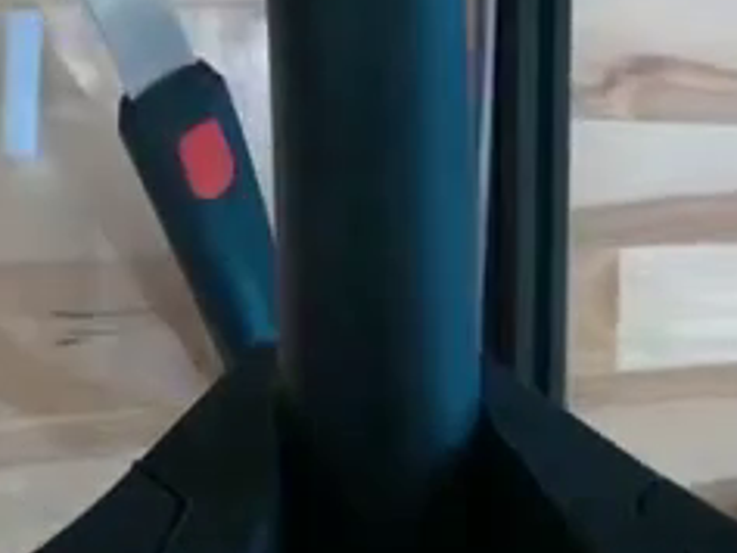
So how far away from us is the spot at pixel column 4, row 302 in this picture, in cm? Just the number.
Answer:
27.1
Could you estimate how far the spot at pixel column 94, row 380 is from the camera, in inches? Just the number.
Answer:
11.2
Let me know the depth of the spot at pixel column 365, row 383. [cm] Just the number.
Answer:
7.7
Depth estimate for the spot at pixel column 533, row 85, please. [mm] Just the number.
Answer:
322
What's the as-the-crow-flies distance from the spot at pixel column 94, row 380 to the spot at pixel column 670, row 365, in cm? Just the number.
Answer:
20.3
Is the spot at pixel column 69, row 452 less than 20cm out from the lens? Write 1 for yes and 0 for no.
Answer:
0
